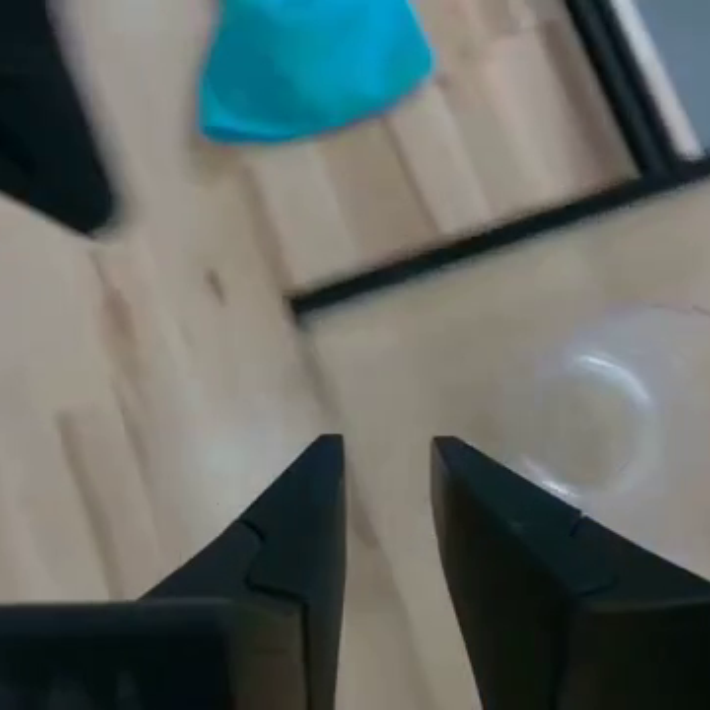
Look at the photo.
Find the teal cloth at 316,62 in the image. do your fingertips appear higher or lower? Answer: lower
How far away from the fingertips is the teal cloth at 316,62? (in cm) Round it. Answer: 36 cm
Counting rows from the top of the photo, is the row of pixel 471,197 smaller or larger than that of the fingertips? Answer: smaller
